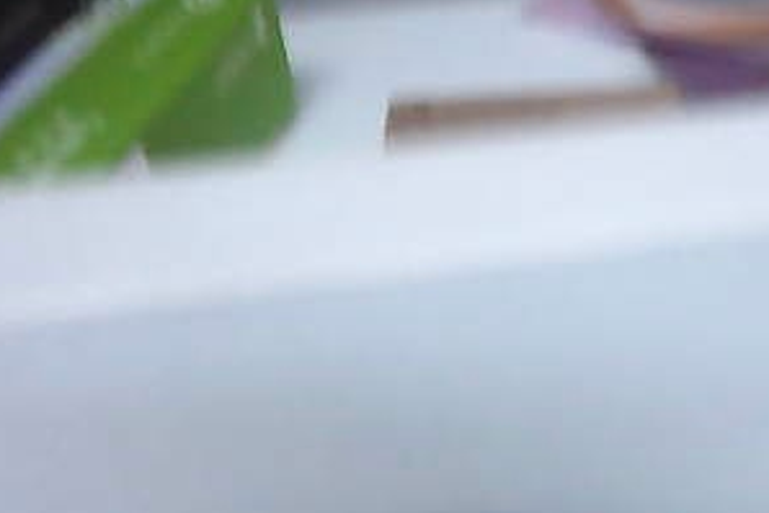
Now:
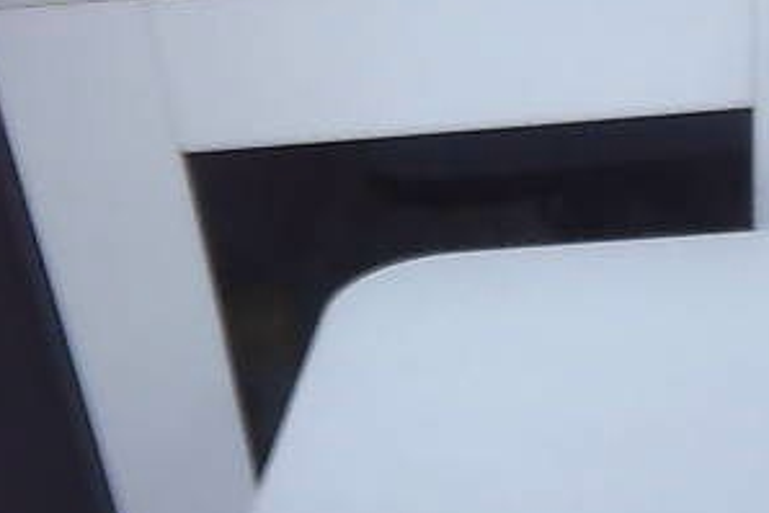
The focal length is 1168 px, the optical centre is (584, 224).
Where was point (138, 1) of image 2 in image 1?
out of view
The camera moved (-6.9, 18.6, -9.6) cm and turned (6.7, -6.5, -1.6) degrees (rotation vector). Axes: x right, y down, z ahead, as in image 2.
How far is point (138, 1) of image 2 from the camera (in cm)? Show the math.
In image 1: out of view, so can't triangulate
Depth ≈ 49.6 cm
